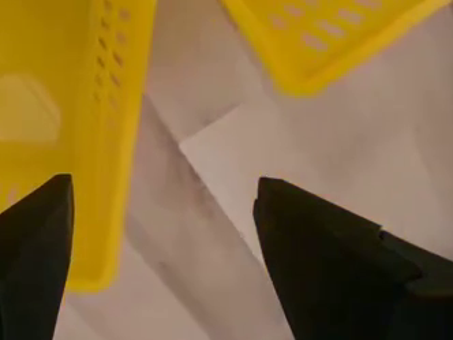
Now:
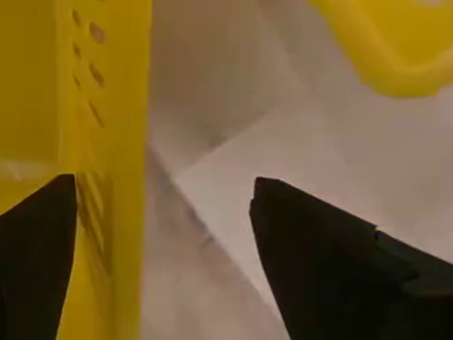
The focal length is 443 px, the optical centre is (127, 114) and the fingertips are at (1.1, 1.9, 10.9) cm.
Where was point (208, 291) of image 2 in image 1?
[201, 224]
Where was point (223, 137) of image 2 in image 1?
[211, 119]
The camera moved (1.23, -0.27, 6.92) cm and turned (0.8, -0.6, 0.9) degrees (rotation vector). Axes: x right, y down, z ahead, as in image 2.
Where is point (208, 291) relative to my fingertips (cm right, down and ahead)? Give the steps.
In image 1: (201, 224)
Lens distortion: small
Corrected for the turn = (201, 224) rotated by (-0.8, 0.6, -0.9) degrees = (208, 230)
Parallax in y = 230 - 291 = -61 px
Pixels from centre = 230 - 114 = 116 px
Depth = (focal length * move down - pixels from centre * move ahead) / parallax = (443 * (-0.27) - 116 * 6.92) / (-61) = (-119.61 - 802.72) / (-61) = -922.33 / (-61) = 15.1 cm
Right of the camera = (x - centre x) * depth / focal length = (208 - 127) * 15.1 / 443 = 2.8 cm
Down from the camera = (y - centre y) * depth / focal length = (291 - 114) * 15.1 / 443 = 6.0 cm
Offset = (right, down, depth) - fingertips = (2.8, 6.0, 15.1) - (1.1, 1.9, 10.9) = (1.7, 4.1, 4.2) cm
Would the fingertips close on that exact spot? no
